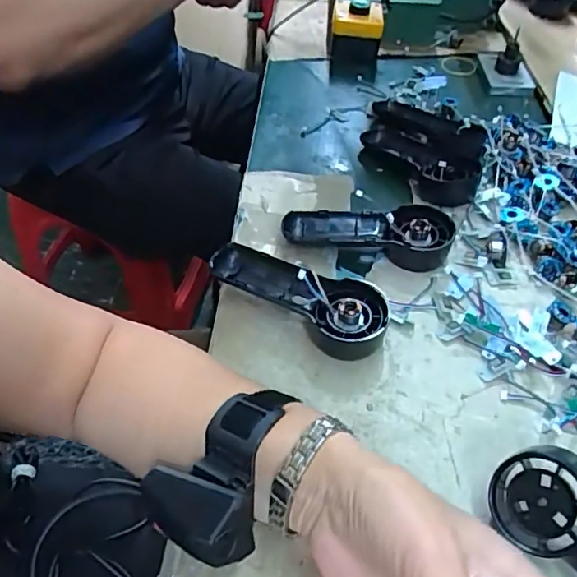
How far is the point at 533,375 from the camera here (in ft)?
1.324

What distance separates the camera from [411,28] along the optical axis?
31.80 inches

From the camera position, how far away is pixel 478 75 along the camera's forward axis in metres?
0.770

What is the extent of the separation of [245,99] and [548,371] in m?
0.896

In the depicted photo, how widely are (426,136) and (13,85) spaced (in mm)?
446

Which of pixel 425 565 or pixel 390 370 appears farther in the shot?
pixel 390 370

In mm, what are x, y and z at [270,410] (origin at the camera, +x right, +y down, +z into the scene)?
(-10, 67, 294)

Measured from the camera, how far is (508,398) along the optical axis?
39.2 centimetres

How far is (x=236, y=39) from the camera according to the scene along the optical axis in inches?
47.00

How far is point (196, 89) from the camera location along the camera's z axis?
1097mm

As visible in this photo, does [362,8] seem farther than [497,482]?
Yes

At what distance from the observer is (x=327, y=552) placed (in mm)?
256

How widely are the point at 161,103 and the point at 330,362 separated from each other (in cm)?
66.8

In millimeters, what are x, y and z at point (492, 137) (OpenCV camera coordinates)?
(229, -169, 595)

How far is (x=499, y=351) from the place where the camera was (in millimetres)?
414

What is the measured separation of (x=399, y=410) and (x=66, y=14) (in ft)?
1.636

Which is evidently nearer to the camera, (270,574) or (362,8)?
(270,574)

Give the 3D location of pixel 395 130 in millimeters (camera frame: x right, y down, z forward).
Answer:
(122, -179, 605)

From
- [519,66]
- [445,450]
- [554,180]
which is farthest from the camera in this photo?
[519,66]

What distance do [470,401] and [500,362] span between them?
41mm

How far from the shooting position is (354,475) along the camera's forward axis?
247mm

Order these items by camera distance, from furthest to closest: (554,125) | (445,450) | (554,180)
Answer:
1. (554,125)
2. (554,180)
3. (445,450)

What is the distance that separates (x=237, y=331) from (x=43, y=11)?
1.269 feet
